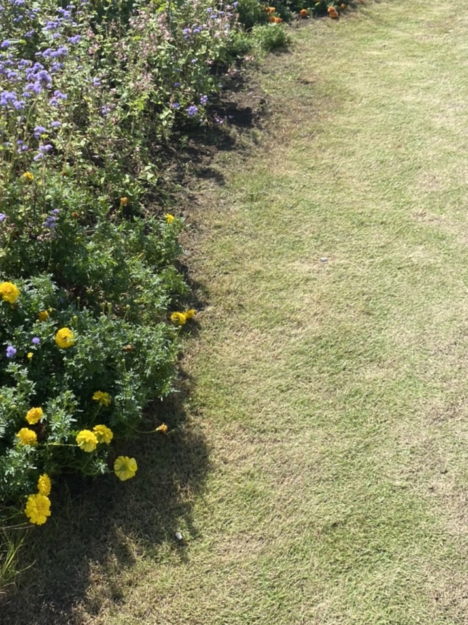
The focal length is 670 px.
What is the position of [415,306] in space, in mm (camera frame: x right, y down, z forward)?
(814, -34, 3107)

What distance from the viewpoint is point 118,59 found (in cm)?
395

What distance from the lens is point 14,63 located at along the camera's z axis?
331 centimetres

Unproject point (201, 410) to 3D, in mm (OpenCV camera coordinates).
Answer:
(-129, 375, 2645)

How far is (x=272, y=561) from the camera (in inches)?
86.8

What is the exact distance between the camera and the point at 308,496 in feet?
7.79

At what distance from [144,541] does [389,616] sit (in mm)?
768

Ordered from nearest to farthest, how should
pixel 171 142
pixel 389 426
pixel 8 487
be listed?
1. pixel 8 487
2. pixel 389 426
3. pixel 171 142

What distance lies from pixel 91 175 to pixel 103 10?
71.1 inches

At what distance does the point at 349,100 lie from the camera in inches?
187

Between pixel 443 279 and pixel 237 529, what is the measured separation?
1617mm

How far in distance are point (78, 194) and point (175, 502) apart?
1.33 meters

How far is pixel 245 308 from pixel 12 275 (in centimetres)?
105

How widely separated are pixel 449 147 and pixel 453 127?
282 mm

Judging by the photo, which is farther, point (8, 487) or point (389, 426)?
point (389, 426)

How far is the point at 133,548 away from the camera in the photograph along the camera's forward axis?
2216mm

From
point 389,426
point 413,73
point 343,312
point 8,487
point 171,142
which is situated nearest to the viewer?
point 8,487

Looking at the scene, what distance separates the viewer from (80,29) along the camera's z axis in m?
3.97

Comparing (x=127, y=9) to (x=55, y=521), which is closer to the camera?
(x=55, y=521)

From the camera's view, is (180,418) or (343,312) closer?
(180,418)

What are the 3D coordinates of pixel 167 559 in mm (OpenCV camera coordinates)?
(-215, 777, 2199)

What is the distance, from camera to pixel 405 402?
8.81 feet

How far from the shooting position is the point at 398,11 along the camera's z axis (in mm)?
6103
